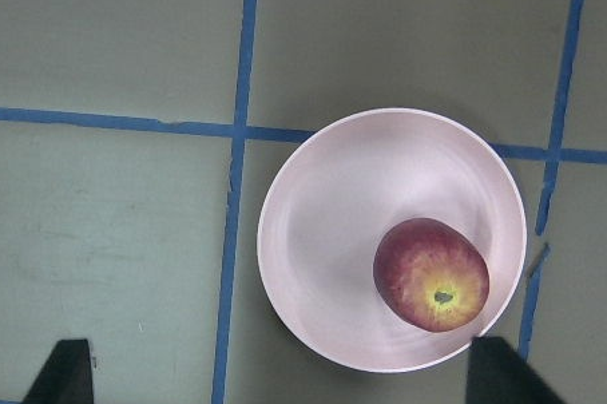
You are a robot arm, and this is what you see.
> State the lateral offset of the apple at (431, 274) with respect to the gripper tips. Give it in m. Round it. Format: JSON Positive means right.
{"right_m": 0.10}
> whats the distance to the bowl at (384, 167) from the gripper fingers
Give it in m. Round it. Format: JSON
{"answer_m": 0.29}
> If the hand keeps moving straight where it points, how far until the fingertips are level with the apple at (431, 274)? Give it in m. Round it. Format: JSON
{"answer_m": 0.21}
